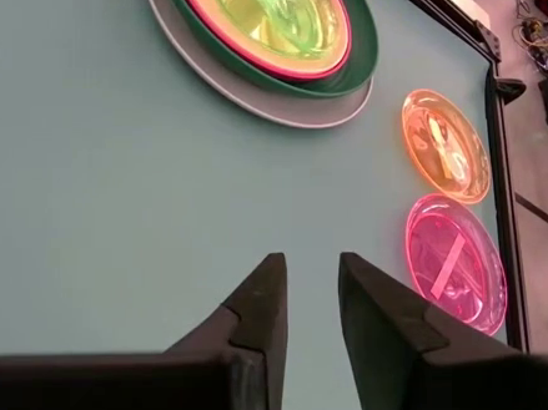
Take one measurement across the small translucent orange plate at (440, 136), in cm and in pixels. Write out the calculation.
True span: about 15.6 cm
Opposite edges: (412, 94), (478, 200)
Span in pixels = sqrt((478 - 412)^2 + (200 - 94)^2) = 125 px
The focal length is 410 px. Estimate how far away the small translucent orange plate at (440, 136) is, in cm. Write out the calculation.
Distance = focal length * true span / span in pixels = 410 * 15.6 / 125 = 51.2 cm
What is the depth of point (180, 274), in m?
0.278
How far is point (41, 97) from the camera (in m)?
0.272
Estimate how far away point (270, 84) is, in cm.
36.0
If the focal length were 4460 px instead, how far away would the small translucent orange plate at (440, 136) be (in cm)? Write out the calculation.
Distance = focal length * true span / span in pixels = 4460 * 15.6 / 125 = 556.6 cm
